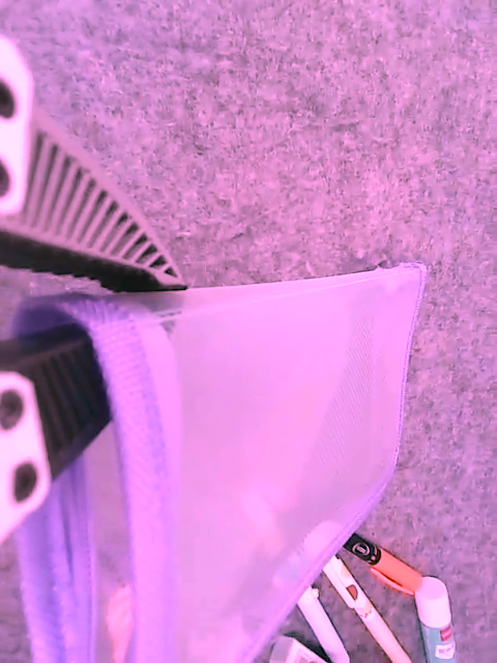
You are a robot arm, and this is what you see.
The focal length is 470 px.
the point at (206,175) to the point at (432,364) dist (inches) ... 6.8
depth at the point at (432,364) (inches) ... 11.2
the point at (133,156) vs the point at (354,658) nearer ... point at (133,156)
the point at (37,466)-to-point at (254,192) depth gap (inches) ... 6.5
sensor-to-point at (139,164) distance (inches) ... 8.9
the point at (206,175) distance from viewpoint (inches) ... 9.2
